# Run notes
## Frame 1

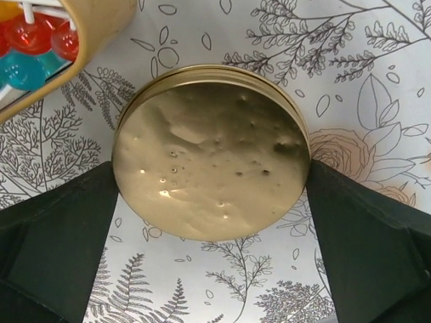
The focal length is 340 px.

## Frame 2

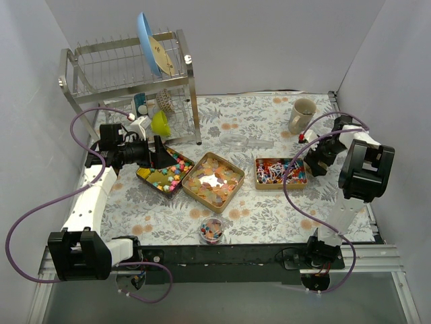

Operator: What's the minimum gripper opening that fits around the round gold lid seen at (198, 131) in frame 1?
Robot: 81 mm.
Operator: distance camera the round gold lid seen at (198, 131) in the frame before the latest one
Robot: 130 mm.
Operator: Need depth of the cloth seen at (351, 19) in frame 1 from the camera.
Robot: 120 mm.
